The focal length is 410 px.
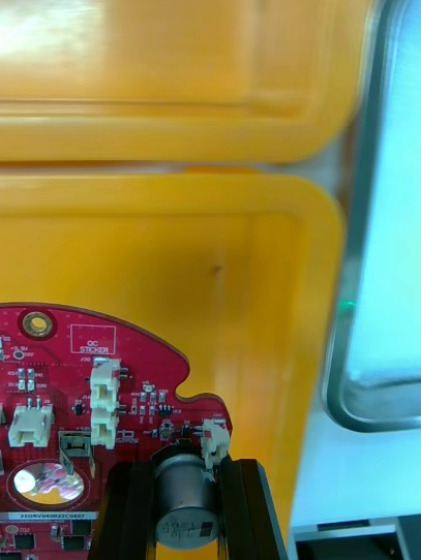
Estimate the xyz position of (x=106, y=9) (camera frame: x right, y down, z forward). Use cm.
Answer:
(-4.6, -11.9, 17.5)

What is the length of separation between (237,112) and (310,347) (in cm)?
11.7

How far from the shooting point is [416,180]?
22.7 cm

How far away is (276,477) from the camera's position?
0.696ft

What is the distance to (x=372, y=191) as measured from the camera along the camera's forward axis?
222 millimetres

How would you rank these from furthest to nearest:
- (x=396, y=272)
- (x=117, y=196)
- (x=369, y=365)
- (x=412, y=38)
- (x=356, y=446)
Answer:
(x=356, y=446) → (x=369, y=365) → (x=396, y=272) → (x=412, y=38) → (x=117, y=196)

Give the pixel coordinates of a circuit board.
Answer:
(63, 394)

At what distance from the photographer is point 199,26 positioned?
0.18 metres

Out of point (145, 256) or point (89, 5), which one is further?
point (145, 256)

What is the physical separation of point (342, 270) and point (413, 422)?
0.12m

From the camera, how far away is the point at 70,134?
0.439 feet

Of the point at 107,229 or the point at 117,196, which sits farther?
the point at 107,229

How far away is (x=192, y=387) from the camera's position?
259 millimetres

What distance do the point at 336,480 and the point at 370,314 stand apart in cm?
14.6

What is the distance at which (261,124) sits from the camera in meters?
0.14

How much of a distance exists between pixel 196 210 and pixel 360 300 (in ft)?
0.48

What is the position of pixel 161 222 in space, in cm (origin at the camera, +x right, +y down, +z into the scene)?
(-2.6, -3.0, 21.5)

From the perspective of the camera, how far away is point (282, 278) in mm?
189
